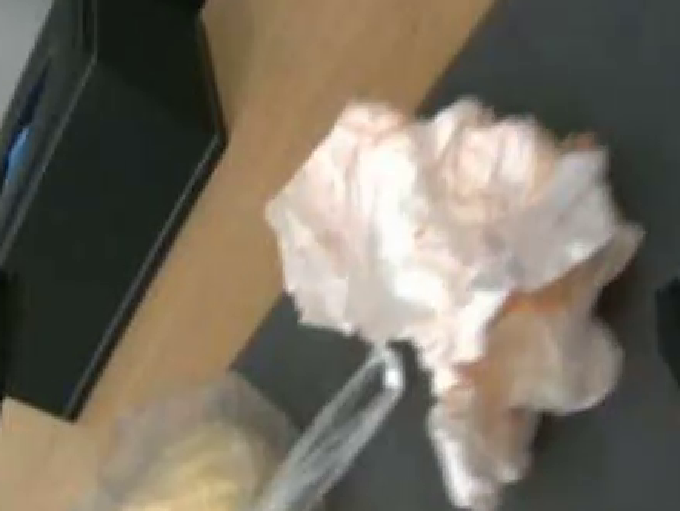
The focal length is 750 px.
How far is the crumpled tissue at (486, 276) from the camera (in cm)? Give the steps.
True size ≈ 11.6 cm
Opposite edges: (346, 107), (594, 405)
Size in the image = √((594 - 346)² + (405 - 107)²) = 388 px
Distance from the camera = focal length · true size / size in the image = 750 · 11.6 / 388 = 22.4 cm
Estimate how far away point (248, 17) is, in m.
0.477
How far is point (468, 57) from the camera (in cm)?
29.3
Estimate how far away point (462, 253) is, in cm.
23.7
